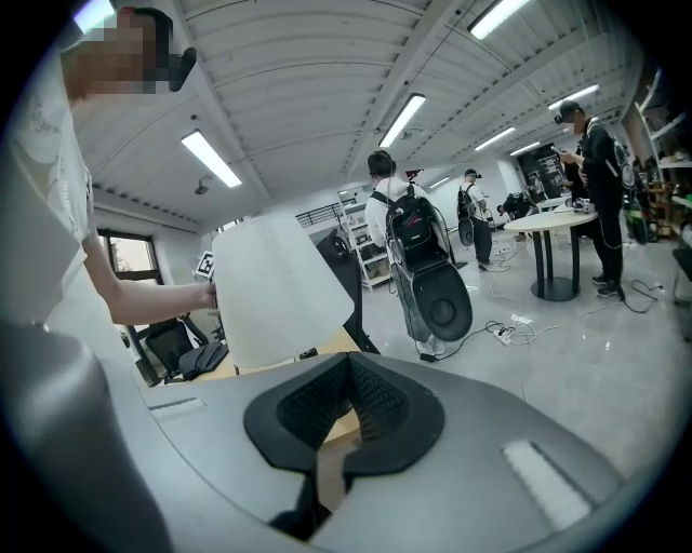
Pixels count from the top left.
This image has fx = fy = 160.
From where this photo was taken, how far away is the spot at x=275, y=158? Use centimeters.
About 226.4 cm.
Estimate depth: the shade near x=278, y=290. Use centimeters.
About 17.0 cm.
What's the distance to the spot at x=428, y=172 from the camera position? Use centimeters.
About 421.8 cm.
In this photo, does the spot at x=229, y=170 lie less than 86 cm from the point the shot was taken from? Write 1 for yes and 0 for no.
0
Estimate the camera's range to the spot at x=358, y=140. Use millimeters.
About 2485 mm.
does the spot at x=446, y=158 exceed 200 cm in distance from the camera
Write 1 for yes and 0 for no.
1
